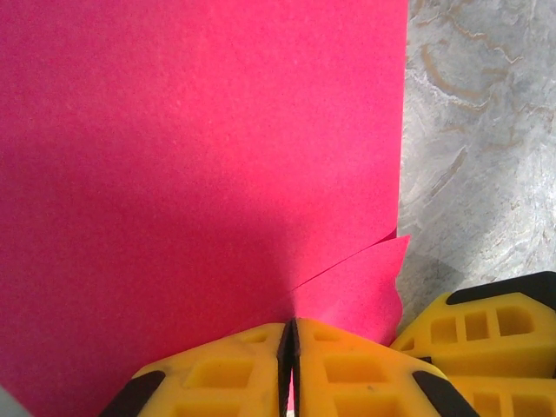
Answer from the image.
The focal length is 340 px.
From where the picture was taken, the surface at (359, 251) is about 101 mm away.
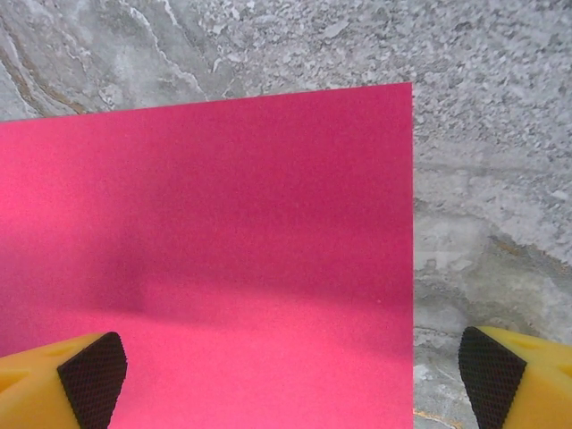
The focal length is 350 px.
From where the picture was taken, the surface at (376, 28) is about 83 mm away.
